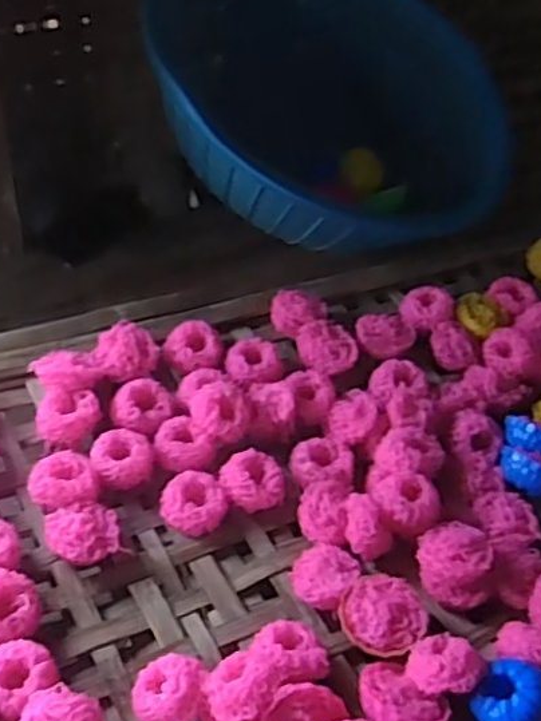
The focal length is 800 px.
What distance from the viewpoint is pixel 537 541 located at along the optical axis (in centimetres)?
61.9

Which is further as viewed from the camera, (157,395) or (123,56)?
(123,56)

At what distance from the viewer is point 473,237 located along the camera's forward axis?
3.158ft

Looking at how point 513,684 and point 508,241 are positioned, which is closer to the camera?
point 513,684

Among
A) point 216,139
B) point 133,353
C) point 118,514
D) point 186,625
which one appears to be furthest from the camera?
point 216,139

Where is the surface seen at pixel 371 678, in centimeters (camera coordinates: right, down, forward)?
(6.9, 21.6, 52.3)

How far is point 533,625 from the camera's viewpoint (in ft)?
1.859

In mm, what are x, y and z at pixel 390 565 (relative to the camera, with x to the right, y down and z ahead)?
(96, 164, 626)

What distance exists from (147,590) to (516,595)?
0.274 metres

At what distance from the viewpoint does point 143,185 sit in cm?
106.2

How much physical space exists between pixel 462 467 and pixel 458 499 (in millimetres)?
28

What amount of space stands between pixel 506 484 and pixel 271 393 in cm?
21.1

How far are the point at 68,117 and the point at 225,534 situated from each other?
0.595 m

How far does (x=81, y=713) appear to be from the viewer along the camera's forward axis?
478mm

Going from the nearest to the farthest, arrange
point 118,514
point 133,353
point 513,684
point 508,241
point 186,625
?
point 513,684
point 186,625
point 118,514
point 133,353
point 508,241

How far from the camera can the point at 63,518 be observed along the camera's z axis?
594mm

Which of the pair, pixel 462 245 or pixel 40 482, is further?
pixel 462 245

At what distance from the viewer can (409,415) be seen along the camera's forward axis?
69.0 cm

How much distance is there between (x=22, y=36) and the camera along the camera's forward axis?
90.6 centimetres

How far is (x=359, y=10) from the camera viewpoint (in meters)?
1.039

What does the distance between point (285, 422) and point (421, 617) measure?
0.206m

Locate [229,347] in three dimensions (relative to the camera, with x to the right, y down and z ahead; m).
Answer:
(-0.039, -0.011, 0.750)

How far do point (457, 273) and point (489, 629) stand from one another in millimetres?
428
